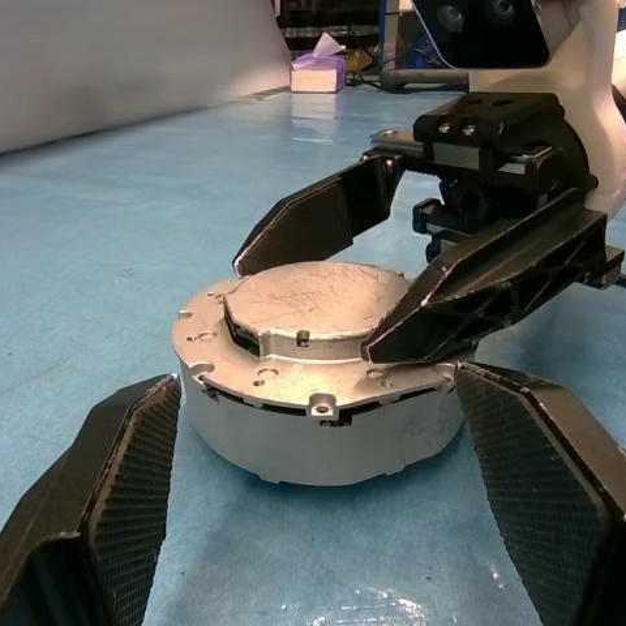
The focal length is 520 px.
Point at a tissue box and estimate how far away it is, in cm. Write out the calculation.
Pixel: (318, 72)
Edges: (292, 63), (344, 63)
Span in the image = 344 - 292 = 52 px
Real span ~ 10.3 cm
Distance = focal length * real span / span in the image = 520 * 10.3 / 52 = 103.0 cm
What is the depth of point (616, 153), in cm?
15.2
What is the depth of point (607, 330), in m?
0.22
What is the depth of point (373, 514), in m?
0.14
